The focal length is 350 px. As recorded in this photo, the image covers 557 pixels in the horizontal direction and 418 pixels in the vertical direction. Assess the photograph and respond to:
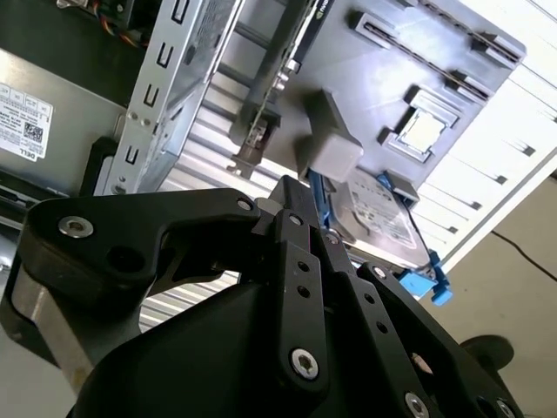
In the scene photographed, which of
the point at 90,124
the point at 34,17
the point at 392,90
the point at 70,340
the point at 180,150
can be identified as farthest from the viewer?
the point at 180,150

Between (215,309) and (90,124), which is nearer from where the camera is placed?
(215,309)

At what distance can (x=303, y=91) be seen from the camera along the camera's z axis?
334mm

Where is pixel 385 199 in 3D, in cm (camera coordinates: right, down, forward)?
(10.6, -0.8, 33.6)

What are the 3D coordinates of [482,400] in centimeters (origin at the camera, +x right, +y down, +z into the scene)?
(4.7, 4.4, 7.7)

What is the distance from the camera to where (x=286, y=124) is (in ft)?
1.157

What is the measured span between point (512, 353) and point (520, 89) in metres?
2.019

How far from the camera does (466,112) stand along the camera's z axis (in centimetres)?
34.2

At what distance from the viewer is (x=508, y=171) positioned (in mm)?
384

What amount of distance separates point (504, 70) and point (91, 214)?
0.377 meters

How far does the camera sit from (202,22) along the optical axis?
0.575 feet

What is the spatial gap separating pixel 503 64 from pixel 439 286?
0.669 feet

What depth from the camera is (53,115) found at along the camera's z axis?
19.9cm

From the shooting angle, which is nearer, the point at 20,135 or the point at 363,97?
the point at 20,135

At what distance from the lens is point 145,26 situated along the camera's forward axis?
181mm

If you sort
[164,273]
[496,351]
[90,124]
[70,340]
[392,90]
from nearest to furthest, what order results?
[70,340] < [164,273] < [90,124] < [392,90] < [496,351]

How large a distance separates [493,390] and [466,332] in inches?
78.31

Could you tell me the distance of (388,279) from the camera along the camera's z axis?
114mm

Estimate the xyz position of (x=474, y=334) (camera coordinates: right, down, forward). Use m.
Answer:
(1.015, 0.652, 1.756)

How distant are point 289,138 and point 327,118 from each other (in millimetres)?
96

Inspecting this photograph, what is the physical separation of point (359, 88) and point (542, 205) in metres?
1.404

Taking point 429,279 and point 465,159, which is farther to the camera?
point 465,159

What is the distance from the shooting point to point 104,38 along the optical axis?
267 millimetres
